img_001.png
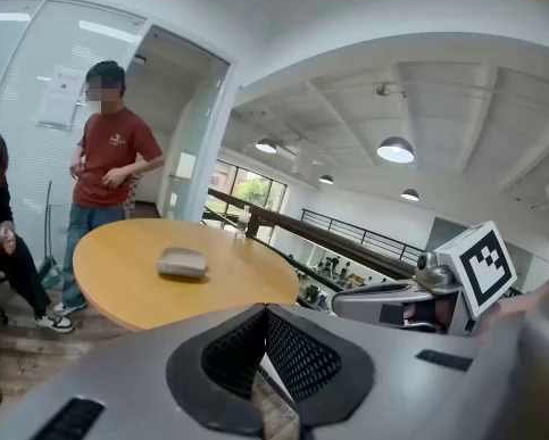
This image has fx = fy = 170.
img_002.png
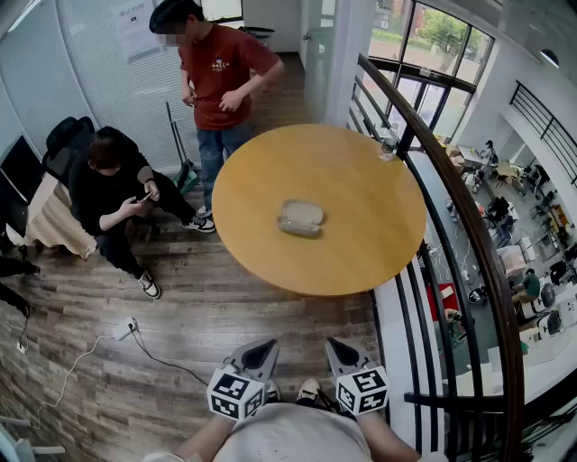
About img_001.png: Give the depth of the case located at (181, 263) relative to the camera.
Measured from the camera, the case located at (181, 263) is 0.5 metres away.
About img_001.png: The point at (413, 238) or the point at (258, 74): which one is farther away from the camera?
Comparing the point at (413, 238) with the point at (258, 74), the object at greater depth is the point at (413, 238).
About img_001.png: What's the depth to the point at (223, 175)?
The estimated depth of the point at (223, 175) from the camera is 5.1 metres.
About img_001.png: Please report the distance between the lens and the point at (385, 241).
The point at (385, 241) sits 5.2 metres from the camera.
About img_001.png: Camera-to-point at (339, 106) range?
Seen from the camera, the point at (339, 106) lies at a depth of 3.2 metres.
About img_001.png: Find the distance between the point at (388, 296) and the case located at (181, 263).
Between the point at (388, 296) and the case located at (181, 263), the distance is 0.6 metres.
